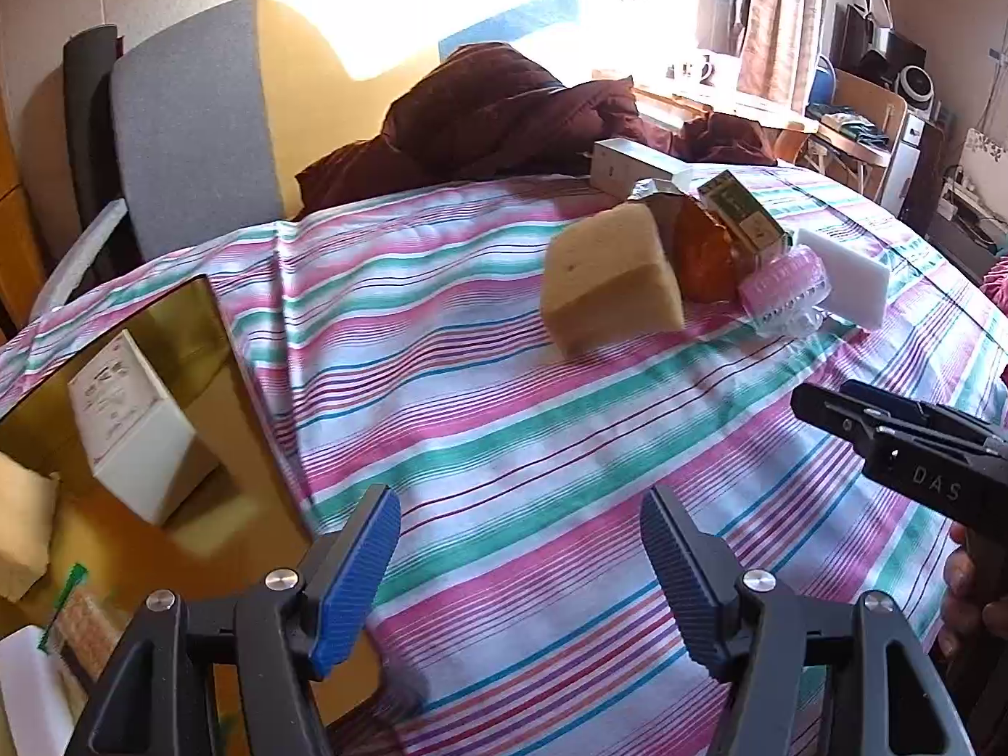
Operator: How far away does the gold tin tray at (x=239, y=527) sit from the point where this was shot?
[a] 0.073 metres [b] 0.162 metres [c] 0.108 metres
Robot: [b] 0.162 metres
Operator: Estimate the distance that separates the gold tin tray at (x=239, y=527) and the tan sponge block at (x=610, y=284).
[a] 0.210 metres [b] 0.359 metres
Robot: [a] 0.210 metres
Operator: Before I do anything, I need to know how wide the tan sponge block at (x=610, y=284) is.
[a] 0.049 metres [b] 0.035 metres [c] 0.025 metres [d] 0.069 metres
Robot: [d] 0.069 metres
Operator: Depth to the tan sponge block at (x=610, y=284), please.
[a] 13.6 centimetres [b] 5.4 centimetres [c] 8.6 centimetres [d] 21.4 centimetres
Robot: [d] 21.4 centimetres
